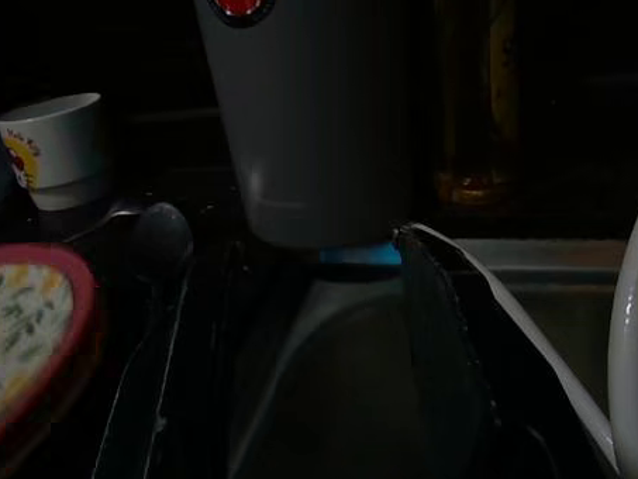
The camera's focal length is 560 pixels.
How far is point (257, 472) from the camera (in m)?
0.241
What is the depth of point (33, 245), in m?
0.328
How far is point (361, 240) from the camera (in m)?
0.329
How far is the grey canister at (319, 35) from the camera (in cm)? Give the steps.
Physical size ≈ 11.3 cm
Edge pixels: (205, 47), (407, 26)
Size in the image = √((407 − 205)² + (47 − 26)²) = 203 px
Distance = focal length × physical size ÷ size in the image = 560 × 11.3 ÷ 203 = 31.2 cm
